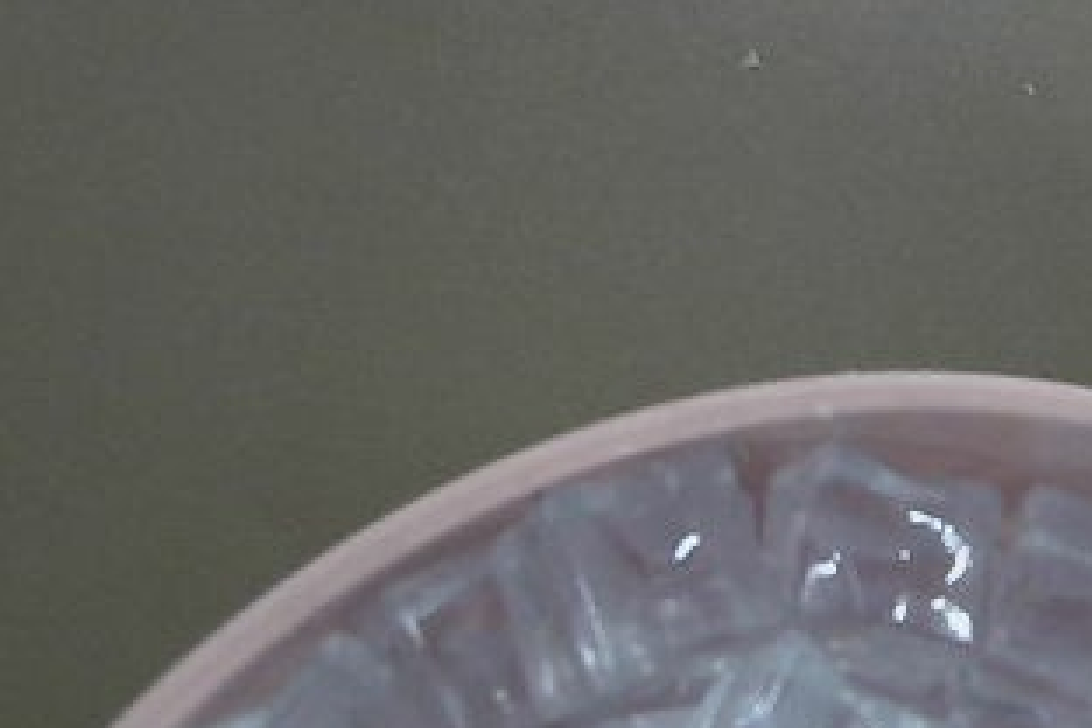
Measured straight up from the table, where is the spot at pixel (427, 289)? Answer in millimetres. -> 0 millimetres.
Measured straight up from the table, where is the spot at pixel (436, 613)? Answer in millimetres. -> 70 millimetres.
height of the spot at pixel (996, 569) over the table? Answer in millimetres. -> 67 millimetres.
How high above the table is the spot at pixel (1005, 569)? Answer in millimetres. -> 67 millimetres.
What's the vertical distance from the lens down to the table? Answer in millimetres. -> 247 millimetres.
